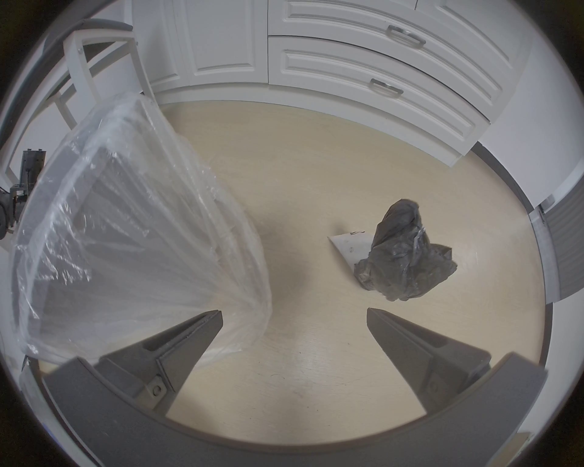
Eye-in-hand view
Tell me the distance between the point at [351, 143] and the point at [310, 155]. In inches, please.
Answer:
approx 6.1 in
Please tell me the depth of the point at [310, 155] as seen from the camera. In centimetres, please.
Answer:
Estimated at 38.4 cm.
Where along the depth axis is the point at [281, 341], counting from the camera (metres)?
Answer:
0.210 m from the camera.
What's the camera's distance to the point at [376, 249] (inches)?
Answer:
6.1 in from the camera.
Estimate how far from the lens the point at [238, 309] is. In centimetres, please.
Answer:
I'd estimate 22.3 cm.
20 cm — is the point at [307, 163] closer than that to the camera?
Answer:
No.
